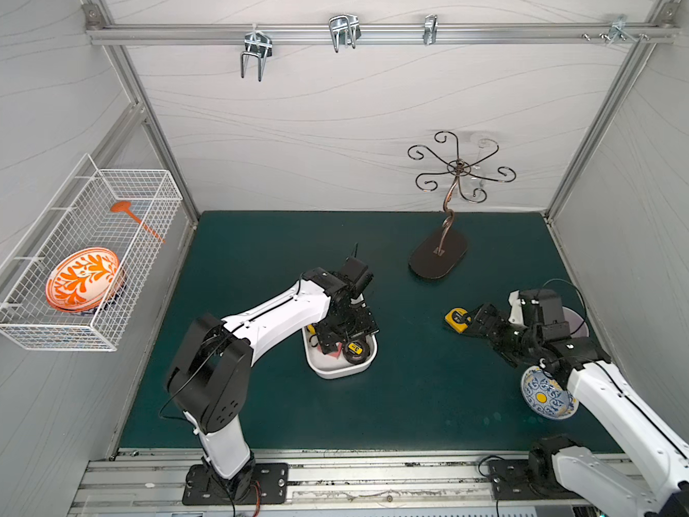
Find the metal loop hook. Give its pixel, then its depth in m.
(345, 28), 0.782 m
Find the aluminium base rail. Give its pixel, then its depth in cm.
(110, 482), 76.1 cm
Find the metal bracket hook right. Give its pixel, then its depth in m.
(618, 29), 0.783 m
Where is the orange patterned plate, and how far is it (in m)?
(84, 276), 0.651 m
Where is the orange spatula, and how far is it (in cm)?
(119, 205), 79.6 cm
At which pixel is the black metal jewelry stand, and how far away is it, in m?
(438, 256), 1.110 m
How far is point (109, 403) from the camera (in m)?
0.837
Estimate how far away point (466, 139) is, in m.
0.938
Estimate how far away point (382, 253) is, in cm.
111.3
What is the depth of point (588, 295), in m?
1.098
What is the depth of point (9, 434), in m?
0.601
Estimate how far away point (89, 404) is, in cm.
77.6
